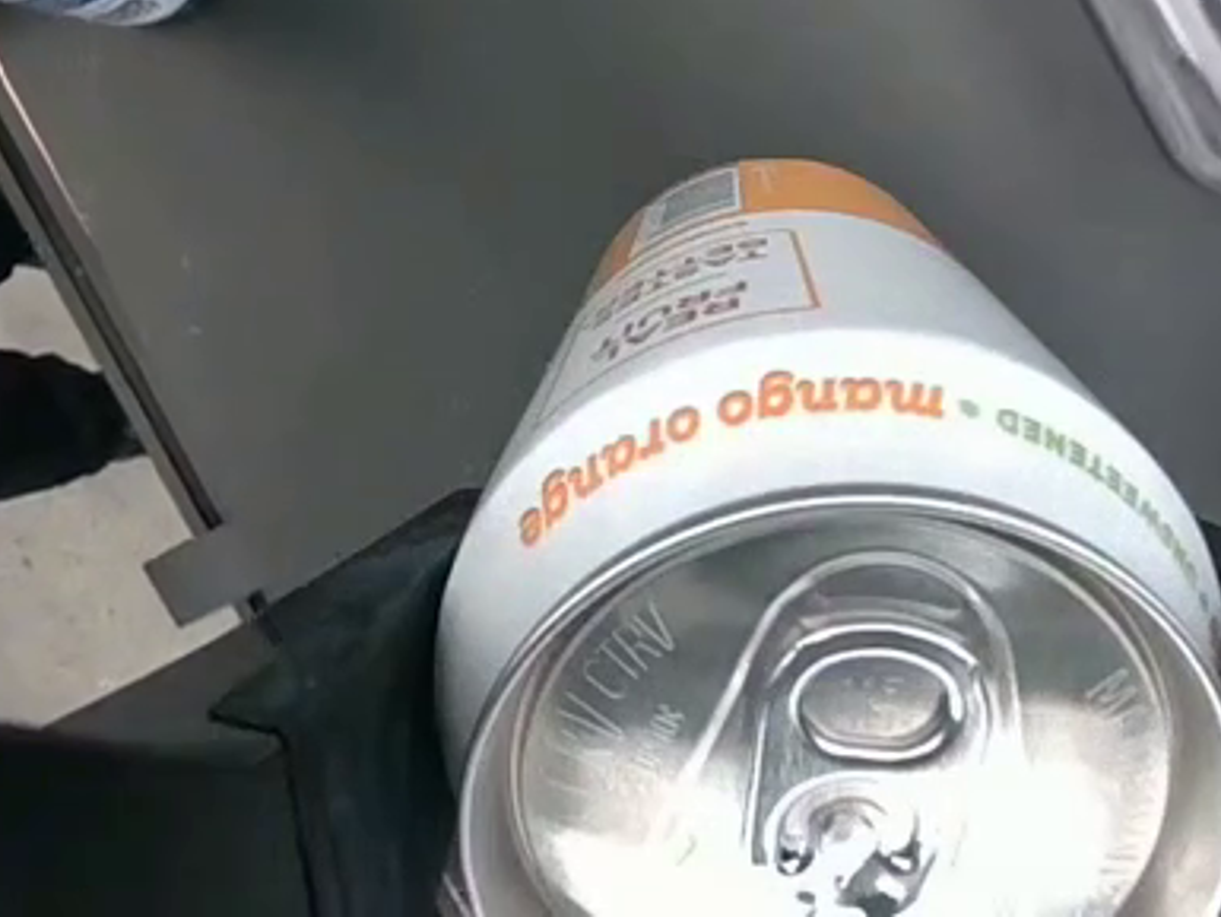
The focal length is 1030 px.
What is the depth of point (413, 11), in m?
0.30
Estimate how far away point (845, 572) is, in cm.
8.6
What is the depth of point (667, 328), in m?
0.10
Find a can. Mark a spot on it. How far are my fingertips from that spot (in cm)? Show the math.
Where the fingertips would meet: pixel (817, 525), depth ≈ 10.9 cm
Can: pixel (835, 626), depth ≈ 8.8 cm
Ahead = object depth - fingertip depth = 8.8 - 10.9 = -2.1 cm
Right of the fingertips ≈ 0.0 cm
Down from the fingertips ≈ 0.5 cm
Total distance = √(ahead² + right² + down²) = √((-2.1)² + 0.0² + 0.5²) = 2.2 cm
